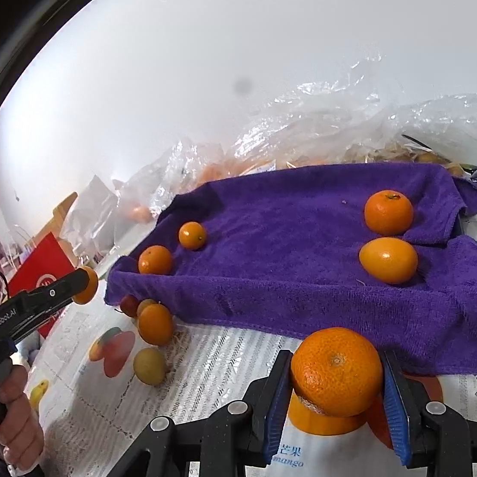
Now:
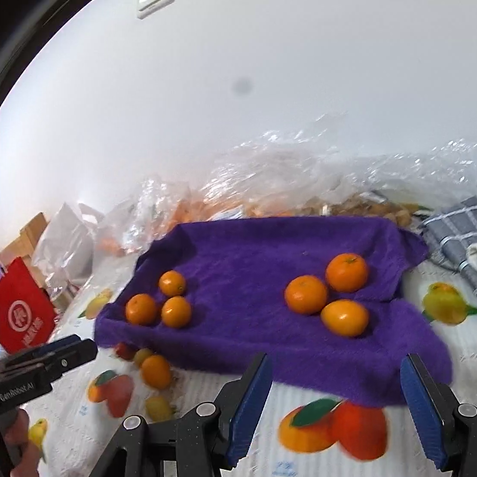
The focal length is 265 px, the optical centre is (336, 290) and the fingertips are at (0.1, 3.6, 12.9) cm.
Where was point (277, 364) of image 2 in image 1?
[298, 308]
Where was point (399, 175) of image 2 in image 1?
[446, 119]
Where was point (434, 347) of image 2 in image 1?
out of view
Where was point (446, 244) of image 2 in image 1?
out of view
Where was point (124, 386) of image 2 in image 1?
[125, 343]
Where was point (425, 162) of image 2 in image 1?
[473, 103]
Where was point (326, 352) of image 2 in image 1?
[361, 289]
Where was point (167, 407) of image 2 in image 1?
[161, 365]
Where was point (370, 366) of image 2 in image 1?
[423, 309]
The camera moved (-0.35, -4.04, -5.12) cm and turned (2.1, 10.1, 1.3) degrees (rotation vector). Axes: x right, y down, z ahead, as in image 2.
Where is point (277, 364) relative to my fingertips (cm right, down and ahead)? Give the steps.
Match in image 1: (298, 308)
Lens distortion: small
Corrected for the turn = (298, 308) rotated by (-2.1, -10.1, -1.3) degrees = (249, 320)
Parallax in y = 320 - 364 = -44 px
Pixels from centre = 320 - 290 = 30 px
Depth = (focal length × move down - pixels from centre × move ahead) / parallax = (265 × (-4.04) - 30 × (-5.12)) / (-44) = (-1070.6 - (-153.6)) / (-44) = -917 / (-44) = 20.8 cm
Right of the camera ≈ -4.9 cm
Down from the camera ≈ 6.1 cm
Offset = (right, down, depth) - fingertips = (-4.9, 6.1, 20.8) - (0.1, 3.6, 12.9) = (-5.0, 2.5, 7.9) cm
Between the fingers? no
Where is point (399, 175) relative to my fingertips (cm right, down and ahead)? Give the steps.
Match in image 1: (446, 119)
Lens distortion: too large to triangulate
Depth by eye ≈ 30.4 cm
Right of the camera ≈ 7.9 cm
Down from the camera ≈ -14.5 cm
Offset = (right, down, depth) - fingertips = (7.9, -14.5, 30.4) - (0.1, 3.6, 12.9) = (7.8, -18.1, 17.5) cm
Between the fingers? no
